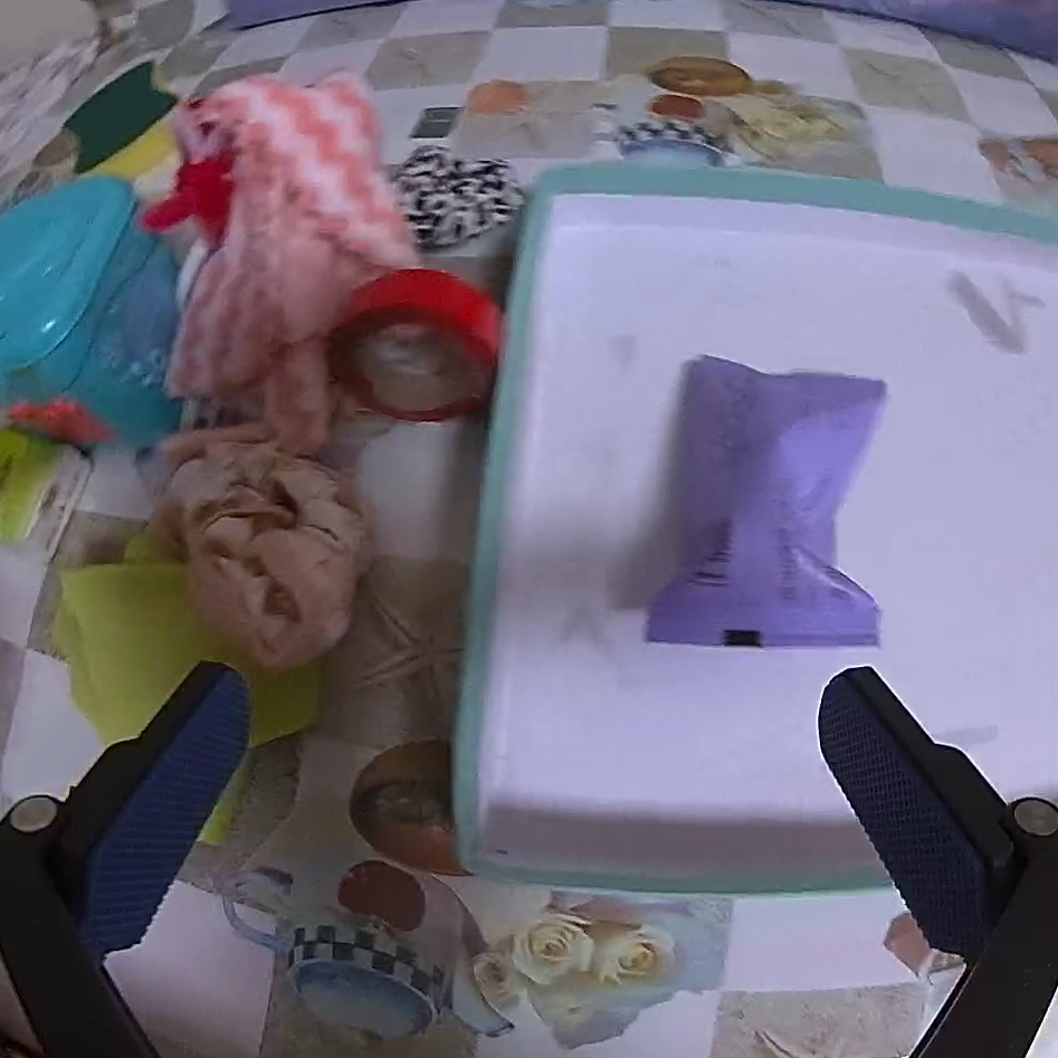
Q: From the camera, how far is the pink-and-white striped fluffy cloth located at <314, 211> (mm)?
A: That's 202 millimeters.
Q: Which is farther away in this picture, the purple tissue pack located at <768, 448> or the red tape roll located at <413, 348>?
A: The red tape roll, by depth.
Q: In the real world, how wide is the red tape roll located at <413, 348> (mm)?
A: Maybe 50 millimeters.
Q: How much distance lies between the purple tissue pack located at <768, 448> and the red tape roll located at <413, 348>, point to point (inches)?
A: That's roughly 4.3 inches.
